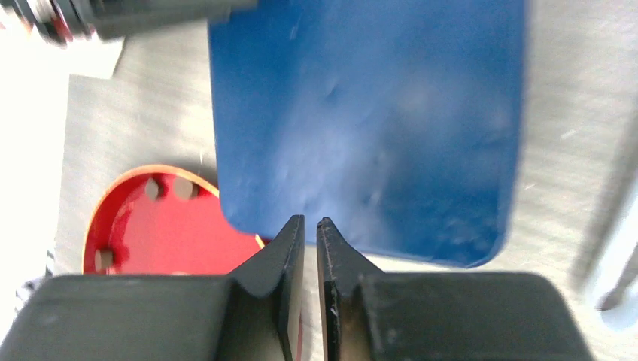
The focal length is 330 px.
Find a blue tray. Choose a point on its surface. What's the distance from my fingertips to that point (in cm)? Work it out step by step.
Where the fingertips would meet: at (308, 224), depth: about 14.9 cm
Blue tray: at (366, 88), depth: about 17.6 cm
Ahead = object depth - fingertip depth = 17.6 - 14.9 = 2.7 cm
Right of the fingertips: about 3.1 cm
Down from the fingertips: about -7.0 cm
Straight-line distance = sqrt(ahead^2 + right^2 + down^2) = sqrt(2.7^2 + 3.1^2 + (-7.0)^2) = 8.1 cm
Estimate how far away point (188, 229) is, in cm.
34.2
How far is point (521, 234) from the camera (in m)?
0.209
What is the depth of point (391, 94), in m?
0.170
